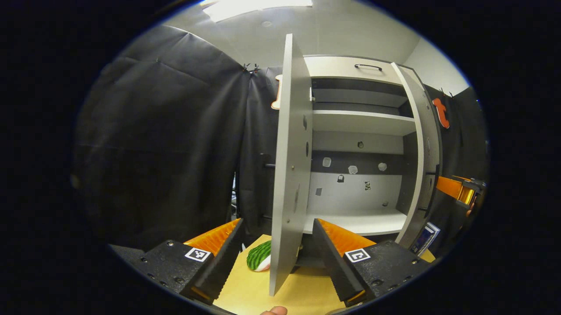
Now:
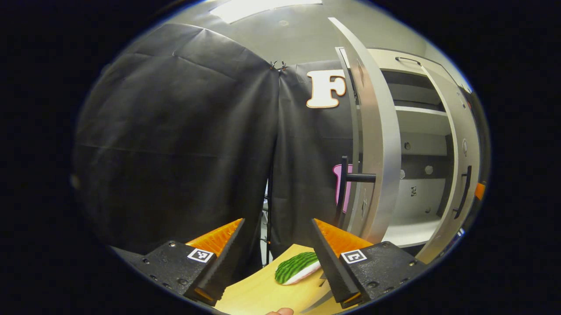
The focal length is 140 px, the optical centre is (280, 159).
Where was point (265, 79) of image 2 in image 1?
[236, 82]
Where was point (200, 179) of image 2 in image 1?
[176, 173]
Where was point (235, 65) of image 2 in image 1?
[210, 69]
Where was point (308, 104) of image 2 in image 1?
[273, 105]
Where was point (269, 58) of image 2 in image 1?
[244, 60]
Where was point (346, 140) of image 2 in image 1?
hidden
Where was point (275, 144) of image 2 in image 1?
[241, 142]
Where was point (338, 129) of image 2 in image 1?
hidden
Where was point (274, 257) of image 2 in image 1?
[246, 246]
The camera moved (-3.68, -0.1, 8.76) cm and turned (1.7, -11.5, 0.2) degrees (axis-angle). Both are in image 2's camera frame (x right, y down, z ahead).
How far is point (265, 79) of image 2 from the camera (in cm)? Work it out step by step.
Match in image 1: (236, 82)
Lens distortion: too large to triangulate
Depth by eye ≈ 67.5 cm
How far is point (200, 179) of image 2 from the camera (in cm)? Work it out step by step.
Match in image 1: (176, 173)
Lens distortion: too large to triangulate
Depth by eye ≈ 39.4 cm
